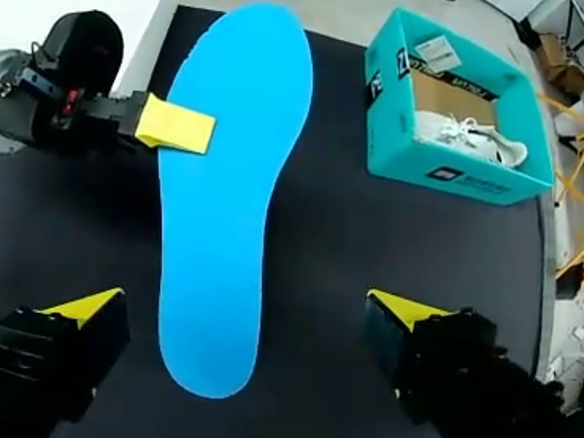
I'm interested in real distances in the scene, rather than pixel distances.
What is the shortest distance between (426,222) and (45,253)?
2.201ft

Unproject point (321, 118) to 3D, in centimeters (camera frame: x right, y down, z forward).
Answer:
(5.6, -18.2, 58.8)

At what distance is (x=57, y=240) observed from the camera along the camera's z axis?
0.426 metres

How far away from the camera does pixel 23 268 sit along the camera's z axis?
1.312 feet

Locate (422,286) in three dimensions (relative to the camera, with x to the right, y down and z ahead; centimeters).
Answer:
(24.6, 13.0, 58.5)

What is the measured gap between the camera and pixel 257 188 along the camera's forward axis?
18.1 centimetres

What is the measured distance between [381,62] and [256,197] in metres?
0.508

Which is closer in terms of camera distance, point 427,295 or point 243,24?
point 243,24

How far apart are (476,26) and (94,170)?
286.7 cm

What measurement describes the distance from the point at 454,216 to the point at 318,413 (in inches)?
17.88

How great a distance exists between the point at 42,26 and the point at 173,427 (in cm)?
65.8

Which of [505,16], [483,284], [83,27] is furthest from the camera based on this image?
[505,16]

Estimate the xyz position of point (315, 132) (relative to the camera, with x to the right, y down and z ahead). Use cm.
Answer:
(4.3, -15.2, 57.9)

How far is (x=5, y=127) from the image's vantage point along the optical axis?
17.2 centimetres

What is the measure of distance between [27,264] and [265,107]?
477 mm

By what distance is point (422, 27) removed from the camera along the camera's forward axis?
21.24 inches

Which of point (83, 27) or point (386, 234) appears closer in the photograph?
point (83, 27)

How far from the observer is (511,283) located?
65.8cm

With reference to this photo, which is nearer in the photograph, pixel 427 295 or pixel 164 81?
pixel 164 81

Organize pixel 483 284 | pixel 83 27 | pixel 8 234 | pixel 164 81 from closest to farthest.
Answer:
pixel 83 27 → pixel 8 234 → pixel 164 81 → pixel 483 284

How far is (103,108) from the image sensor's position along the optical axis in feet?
0.551

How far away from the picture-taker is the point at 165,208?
182mm

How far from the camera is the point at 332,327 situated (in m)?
0.525
